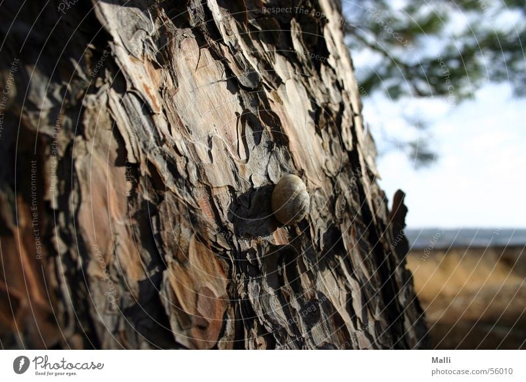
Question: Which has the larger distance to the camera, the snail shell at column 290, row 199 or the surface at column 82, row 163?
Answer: the snail shell at column 290, row 199

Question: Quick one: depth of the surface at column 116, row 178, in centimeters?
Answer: 22.7 centimeters

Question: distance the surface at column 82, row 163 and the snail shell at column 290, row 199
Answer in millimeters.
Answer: 86 millimeters

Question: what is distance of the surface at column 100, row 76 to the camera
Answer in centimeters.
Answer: 22.4 centimeters

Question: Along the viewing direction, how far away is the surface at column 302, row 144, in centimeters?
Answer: 28.1 centimeters

